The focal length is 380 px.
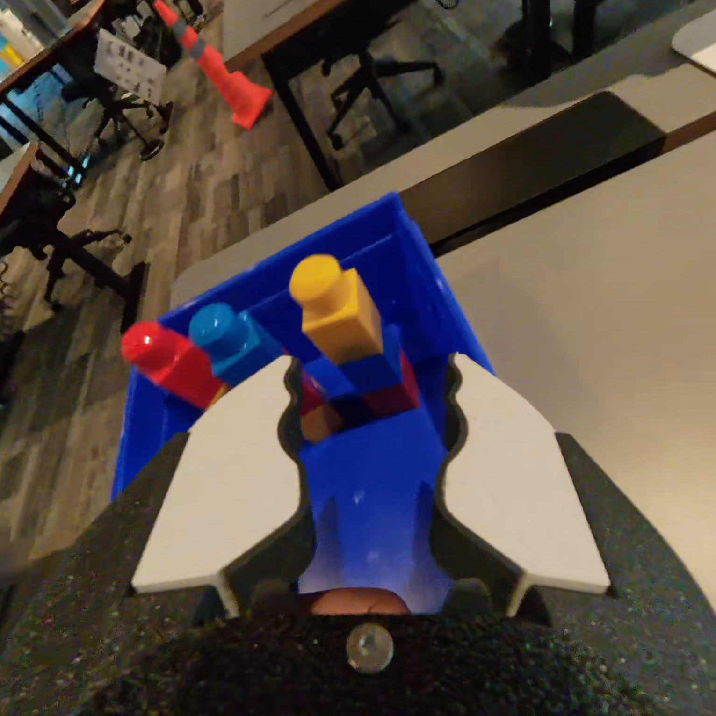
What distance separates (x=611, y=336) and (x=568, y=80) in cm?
31.6

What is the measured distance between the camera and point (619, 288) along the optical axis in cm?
26.4

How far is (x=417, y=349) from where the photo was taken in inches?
12.05

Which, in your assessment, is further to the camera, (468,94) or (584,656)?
(468,94)

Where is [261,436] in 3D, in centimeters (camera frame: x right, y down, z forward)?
(-2.3, 2.0, 9.1)

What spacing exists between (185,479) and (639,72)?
51.0 centimetres

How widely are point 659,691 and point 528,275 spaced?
0.294 m

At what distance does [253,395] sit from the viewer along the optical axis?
107 mm

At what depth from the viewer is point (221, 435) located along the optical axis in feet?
0.300

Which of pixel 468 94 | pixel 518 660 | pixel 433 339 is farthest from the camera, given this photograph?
pixel 468 94

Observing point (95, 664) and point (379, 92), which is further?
point (379, 92)

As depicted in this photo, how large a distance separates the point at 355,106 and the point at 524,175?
242.8 centimetres

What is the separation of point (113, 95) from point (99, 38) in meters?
0.642

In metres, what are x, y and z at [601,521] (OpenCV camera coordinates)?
(0.047, 0.032, 0.068)

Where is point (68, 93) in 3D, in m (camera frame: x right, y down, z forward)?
(-2.498, -2.253, 3.619)

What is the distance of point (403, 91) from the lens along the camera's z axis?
2.247 m

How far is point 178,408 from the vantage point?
0.279 meters

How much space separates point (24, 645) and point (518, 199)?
0.396 m

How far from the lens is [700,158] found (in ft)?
0.962

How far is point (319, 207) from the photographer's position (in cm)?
47.4

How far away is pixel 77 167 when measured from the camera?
12.560 ft

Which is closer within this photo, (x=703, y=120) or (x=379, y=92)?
(x=703, y=120)

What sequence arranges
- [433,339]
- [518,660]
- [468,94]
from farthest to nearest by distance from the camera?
[468,94]
[433,339]
[518,660]
